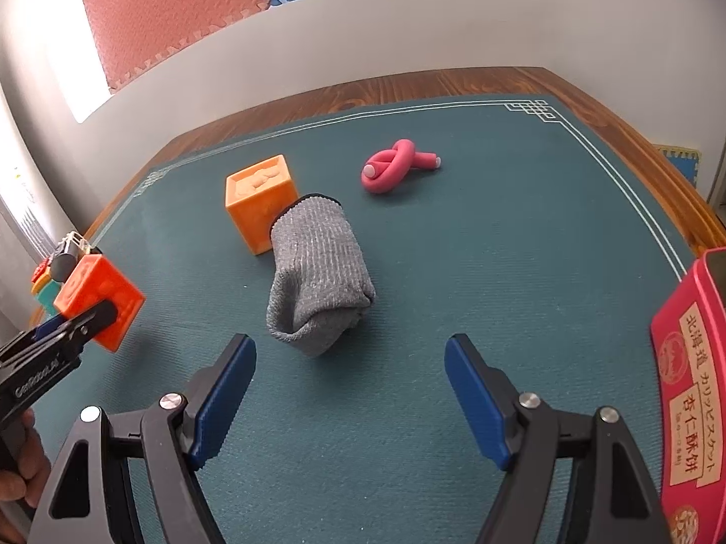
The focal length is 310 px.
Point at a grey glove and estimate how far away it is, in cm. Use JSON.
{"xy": [320, 293], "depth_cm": 14.3}
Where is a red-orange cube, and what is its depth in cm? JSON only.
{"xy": [95, 279], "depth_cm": 16.5}
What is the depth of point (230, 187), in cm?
24.0
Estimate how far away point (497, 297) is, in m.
0.172
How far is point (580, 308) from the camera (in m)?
0.148
